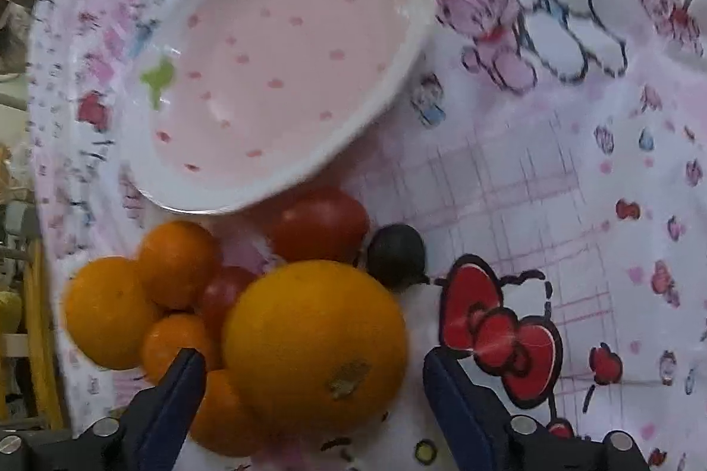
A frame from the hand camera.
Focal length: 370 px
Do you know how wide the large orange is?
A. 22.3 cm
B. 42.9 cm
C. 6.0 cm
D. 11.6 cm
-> C
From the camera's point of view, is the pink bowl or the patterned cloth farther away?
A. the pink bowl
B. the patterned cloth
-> A
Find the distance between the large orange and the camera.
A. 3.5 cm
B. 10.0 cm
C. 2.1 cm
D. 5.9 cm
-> B
